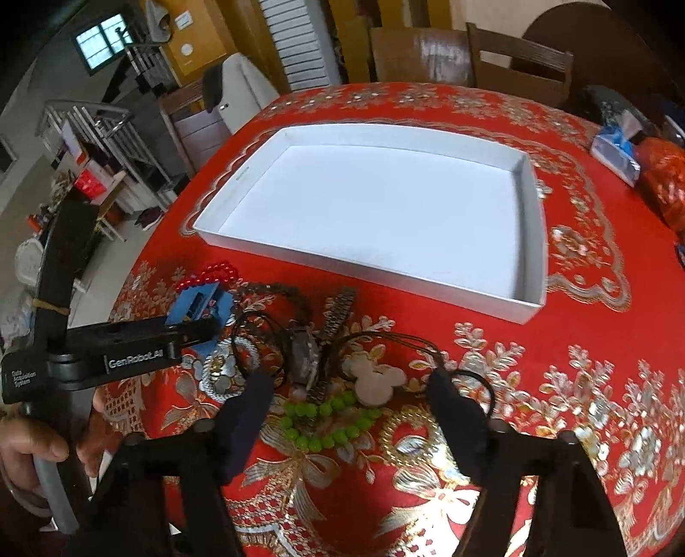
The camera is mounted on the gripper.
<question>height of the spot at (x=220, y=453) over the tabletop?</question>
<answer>11.3 centimetres.</answer>
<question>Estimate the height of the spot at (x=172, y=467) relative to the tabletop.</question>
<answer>12.3 centimetres.</answer>
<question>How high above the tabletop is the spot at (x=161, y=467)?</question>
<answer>12.5 centimetres.</answer>
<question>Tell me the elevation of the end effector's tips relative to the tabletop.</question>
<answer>5.3 centimetres.</answer>
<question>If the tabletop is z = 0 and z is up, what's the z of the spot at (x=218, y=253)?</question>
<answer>0.0 centimetres.</answer>
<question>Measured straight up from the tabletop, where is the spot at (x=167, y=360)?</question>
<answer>8.0 centimetres.</answer>
